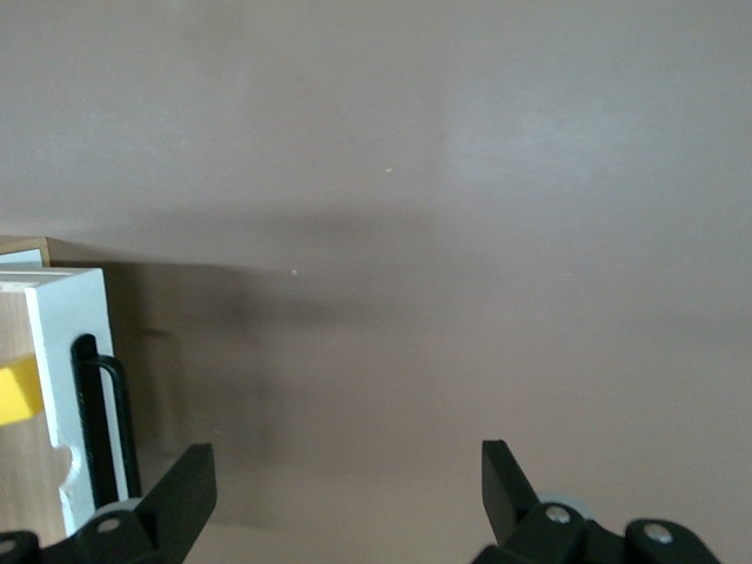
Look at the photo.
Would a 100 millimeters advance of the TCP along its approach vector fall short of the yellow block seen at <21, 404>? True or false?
True

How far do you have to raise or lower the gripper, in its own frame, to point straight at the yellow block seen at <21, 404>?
83 millimeters down

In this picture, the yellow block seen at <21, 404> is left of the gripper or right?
left

